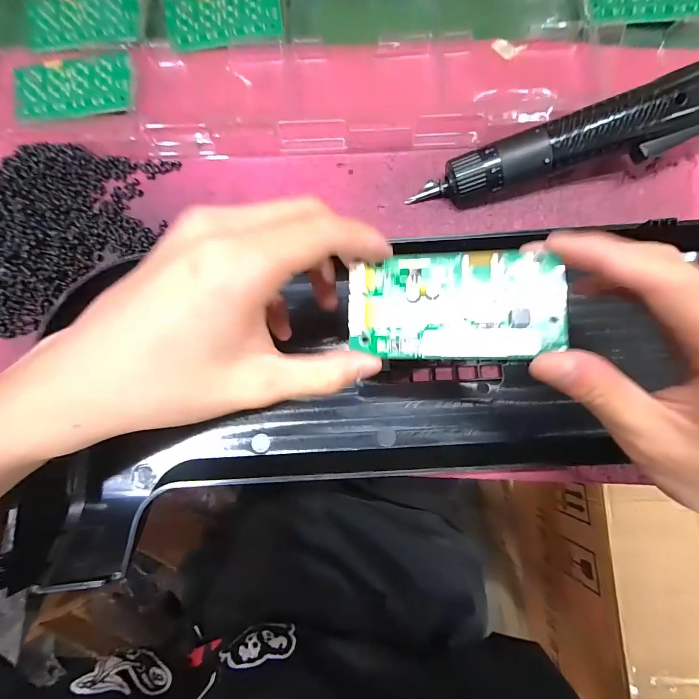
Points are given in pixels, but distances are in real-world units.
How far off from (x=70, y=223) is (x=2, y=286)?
2.44 inches

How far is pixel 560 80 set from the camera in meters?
0.28

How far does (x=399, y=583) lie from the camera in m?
0.36

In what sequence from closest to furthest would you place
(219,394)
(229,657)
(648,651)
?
(219,394) < (229,657) < (648,651)

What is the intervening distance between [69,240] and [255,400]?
220 millimetres

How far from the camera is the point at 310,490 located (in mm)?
427

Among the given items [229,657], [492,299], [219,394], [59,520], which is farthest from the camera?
[229,657]

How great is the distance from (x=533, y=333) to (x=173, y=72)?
326 mm

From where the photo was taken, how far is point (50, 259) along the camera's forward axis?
25.1 centimetres

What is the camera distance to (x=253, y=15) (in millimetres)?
287

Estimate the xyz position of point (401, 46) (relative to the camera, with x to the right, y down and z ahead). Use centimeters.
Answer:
(4.2, -24.4, 28.6)

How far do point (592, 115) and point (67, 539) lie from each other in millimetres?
422

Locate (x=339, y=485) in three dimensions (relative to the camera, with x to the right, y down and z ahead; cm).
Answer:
(-1.2, 16.0, 43.2)

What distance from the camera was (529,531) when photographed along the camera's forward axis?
64.8cm

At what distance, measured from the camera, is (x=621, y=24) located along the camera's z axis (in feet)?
0.90

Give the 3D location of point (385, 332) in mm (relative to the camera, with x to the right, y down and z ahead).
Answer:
(17, -8, 171)

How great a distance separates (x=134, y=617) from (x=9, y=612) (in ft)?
0.82

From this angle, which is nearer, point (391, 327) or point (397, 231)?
point (391, 327)

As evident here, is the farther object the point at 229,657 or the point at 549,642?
the point at 549,642

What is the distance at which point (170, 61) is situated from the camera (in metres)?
0.28

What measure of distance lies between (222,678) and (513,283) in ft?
1.02

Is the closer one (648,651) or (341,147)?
(341,147)

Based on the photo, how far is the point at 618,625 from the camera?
0.44 meters
